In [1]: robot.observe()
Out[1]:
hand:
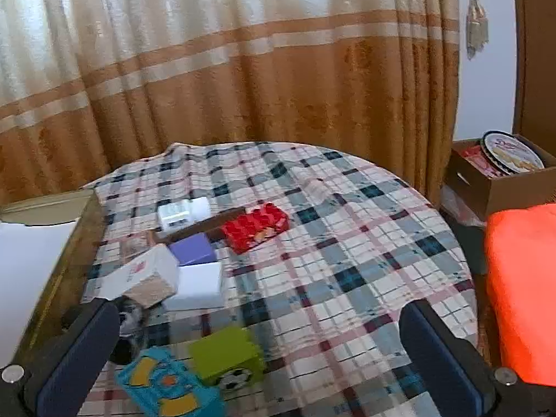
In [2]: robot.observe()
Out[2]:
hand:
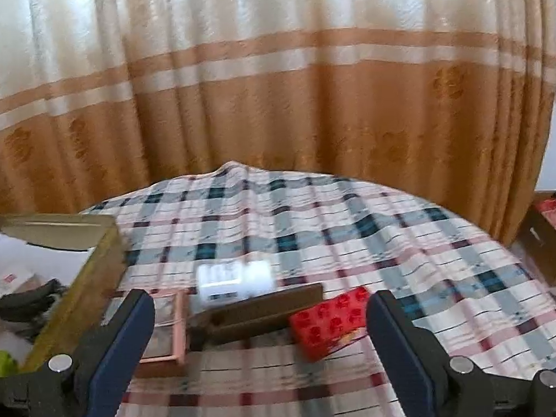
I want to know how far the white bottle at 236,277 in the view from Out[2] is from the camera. about 24.4 centimetres
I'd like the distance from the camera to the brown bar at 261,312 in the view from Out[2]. about 23.0 centimetres
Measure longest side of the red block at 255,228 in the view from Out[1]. about 6.6 centimetres
